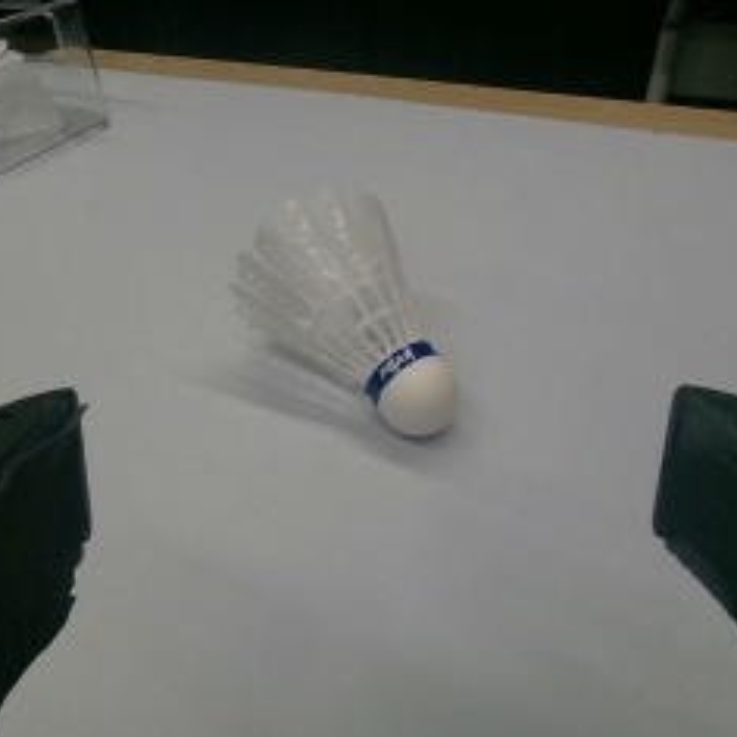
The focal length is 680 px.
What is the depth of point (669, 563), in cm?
17.3
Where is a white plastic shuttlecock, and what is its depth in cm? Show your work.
Pixel: (323, 298)
Edge pixels: (287, 205), (378, 414)
Apparent size = √((378 − 287)² + (414 − 205)²) = 228 px
Physical size ≈ 7.2 cm
Distance from the camera = focal length × physical size ÷ apparent size = 680 × 7.2 ÷ 228 = 21.5 cm
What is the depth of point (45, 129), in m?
0.42
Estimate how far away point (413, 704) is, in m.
0.15
